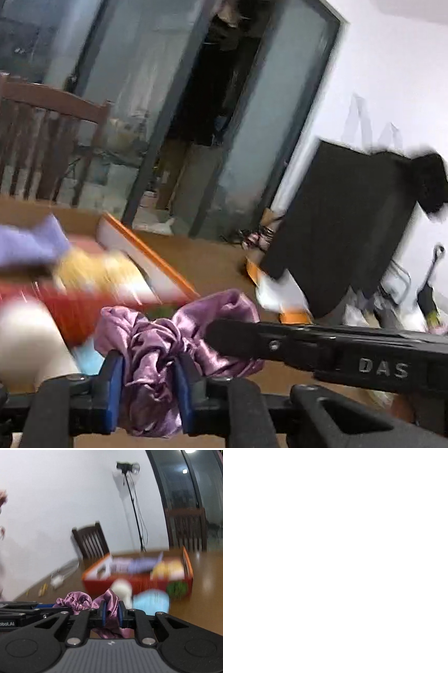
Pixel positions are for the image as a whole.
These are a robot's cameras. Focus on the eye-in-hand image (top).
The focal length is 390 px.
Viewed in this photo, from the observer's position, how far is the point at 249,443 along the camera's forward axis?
67 mm

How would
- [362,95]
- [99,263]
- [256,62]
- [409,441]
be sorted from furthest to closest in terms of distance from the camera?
[362,95]
[256,62]
[99,263]
[409,441]

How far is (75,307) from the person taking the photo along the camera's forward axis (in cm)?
30.4

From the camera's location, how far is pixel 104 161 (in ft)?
7.151

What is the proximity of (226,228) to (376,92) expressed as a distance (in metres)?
1.701

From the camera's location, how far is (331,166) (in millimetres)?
773

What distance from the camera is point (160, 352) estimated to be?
14.4 cm

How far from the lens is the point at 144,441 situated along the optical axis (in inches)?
10.32

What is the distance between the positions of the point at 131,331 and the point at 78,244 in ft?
1.224

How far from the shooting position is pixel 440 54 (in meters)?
2.530

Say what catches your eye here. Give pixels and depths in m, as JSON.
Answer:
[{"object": "purple cloth", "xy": [6, 245], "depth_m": 0.387}, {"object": "yellow plush", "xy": [100, 272], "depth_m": 0.406}, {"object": "white foam cylinder", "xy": [27, 344], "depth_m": 0.250}, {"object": "black monitor", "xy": [346, 224], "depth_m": 0.705}, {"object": "purple satin scrunchie", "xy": [153, 360], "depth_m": 0.140}]

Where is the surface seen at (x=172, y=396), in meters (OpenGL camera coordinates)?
(-0.018, -0.063, -0.133)

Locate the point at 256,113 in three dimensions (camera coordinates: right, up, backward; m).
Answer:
(0.248, 0.765, -2.644)

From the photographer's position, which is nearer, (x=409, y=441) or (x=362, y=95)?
(x=409, y=441)

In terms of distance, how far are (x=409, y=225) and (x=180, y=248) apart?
0.460 metres

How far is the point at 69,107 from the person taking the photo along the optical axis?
3.764 feet

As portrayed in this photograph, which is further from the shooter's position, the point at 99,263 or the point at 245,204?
the point at 245,204

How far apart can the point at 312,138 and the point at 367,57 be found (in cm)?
97.6
